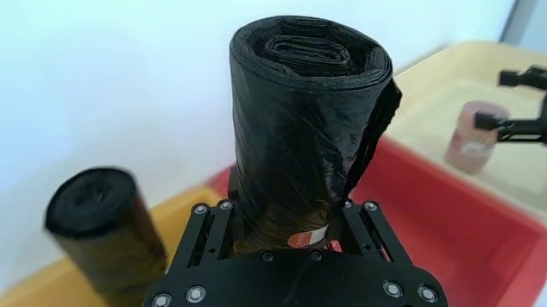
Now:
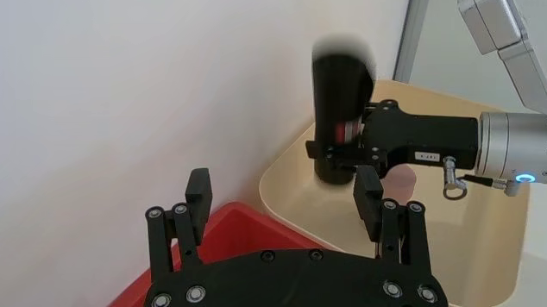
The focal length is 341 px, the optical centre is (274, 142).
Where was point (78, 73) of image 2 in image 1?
out of view
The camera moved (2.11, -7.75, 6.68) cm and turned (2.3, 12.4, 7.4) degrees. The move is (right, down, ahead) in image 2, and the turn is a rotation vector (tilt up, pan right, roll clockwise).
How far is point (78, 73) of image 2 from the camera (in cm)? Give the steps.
In image 1: out of view, so can't triangulate
Depth ~ 18.0 cm
